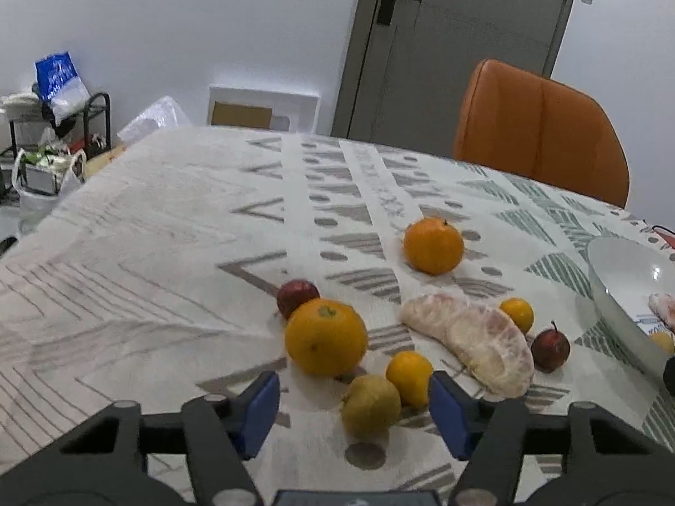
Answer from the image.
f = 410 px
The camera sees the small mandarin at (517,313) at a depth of 25 centimeters.
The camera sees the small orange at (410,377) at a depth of 19 centimeters.
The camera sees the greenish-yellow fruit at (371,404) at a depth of 17 centimeters.
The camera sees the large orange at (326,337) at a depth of 19 centimeters.
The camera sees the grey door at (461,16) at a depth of 139 centimeters.
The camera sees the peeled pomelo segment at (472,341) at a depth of 23 centimeters.
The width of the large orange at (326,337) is 4 centimeters.
